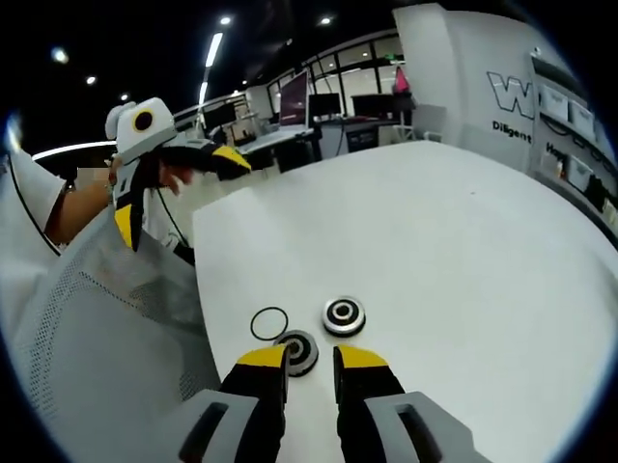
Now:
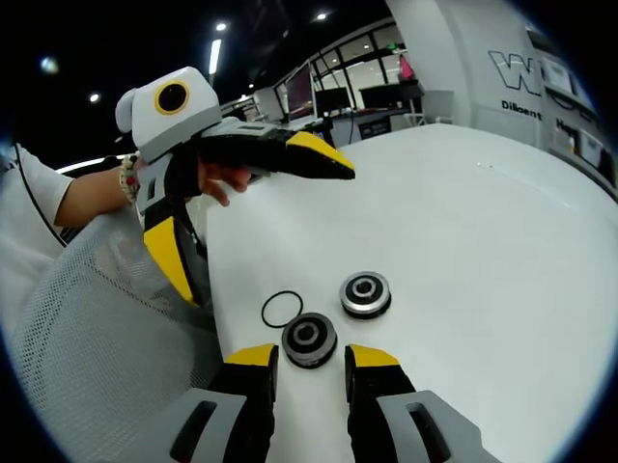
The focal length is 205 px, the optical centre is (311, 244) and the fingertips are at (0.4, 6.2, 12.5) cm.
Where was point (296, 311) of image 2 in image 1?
[282, 326]
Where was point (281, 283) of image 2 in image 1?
[268, 298]
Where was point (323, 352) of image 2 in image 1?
[307, 364]
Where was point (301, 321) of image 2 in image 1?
[288, 337]
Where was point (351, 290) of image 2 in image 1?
[332, 313]
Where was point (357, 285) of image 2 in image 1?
[337, 309]
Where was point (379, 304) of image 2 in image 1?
[356, 325]
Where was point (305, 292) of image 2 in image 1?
[290, 309]
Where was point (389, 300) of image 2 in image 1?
[364, 321]
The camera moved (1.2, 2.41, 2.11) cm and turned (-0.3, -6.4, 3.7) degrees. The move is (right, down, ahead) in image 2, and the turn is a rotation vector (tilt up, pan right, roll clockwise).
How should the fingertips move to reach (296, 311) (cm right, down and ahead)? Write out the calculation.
In image 1: (282, 326)
Lens distortion: small
With the camera's turn undone = (282, 326) rotated by (0.3, 6.4, -3.7) degrees = (310, 325)
Parallax in x = 310 - 296 = 14 px
Pixels from centre = 310 - 311 = -1 px
Depth = (focal length × move right - pixels from centre × move ahead) / parallax = (205 × 1.2 - (-1) × 2.11) / 14 = (246 - (-2.11)) / 14 = 248.11 / 14 = 17.7 cm
Right of the camera ≈ -1.3 cm
Down from the camera ≈ 6.0 cm
Offset = (right, down, depth) - fingertips = (-1.3, 6.0, 17.7) - (0.4, 6.2, 12.5) = (-1.7, -0.2, 5.2) cm
Between the fingers? no
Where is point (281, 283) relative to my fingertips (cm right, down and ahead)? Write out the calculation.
In image 1: (268, 298)
Lens distortion: too large to triangulate
Depth by eye ≈ 22.1 cm
Right of the camera = (x - centre x) × depth / focal length = (281 - 311) × 22.1 / 205 = -3.2 cm
Down from the camera = (y - centre y) × depth / focal length = (283 - 244) × 22.1 / 205 = 4.2 cm
Offset = (right, down, depth) - fingertips = (-3.2, 4.2, 22.1) - (0.4, 6.2, 12.5) = (-3.6, -2.0, 9.6) cm
Between the fingers? no
